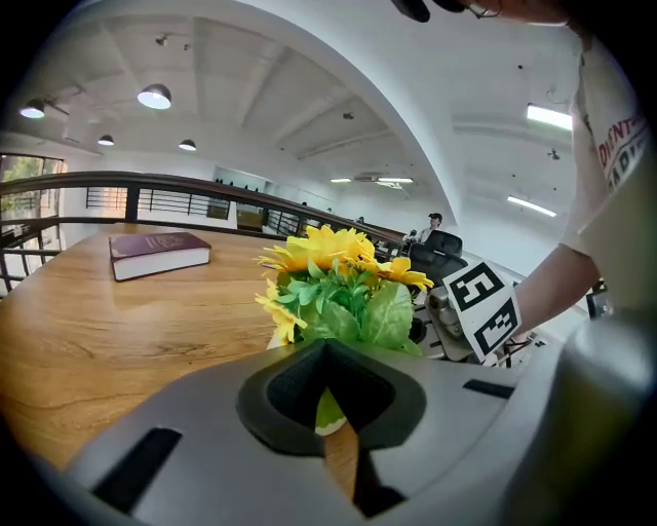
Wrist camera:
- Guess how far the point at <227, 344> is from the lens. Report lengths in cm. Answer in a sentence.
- The z-distance from the camera to the point at <227, 344> is 16.2cm.
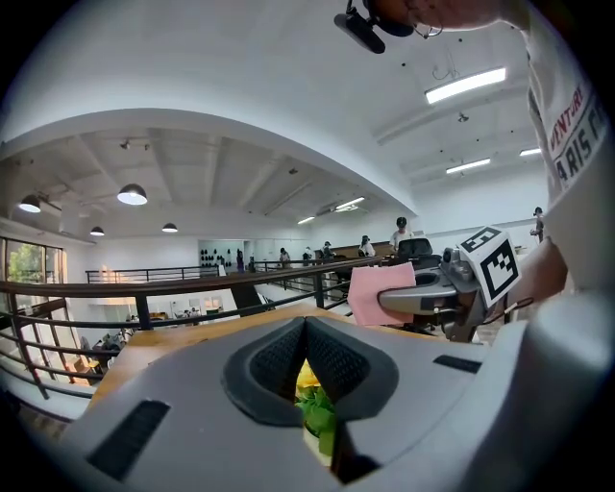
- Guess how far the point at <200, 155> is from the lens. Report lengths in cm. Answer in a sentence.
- The z-distance from the camera to the point at <200, 155> is 243.9cm.
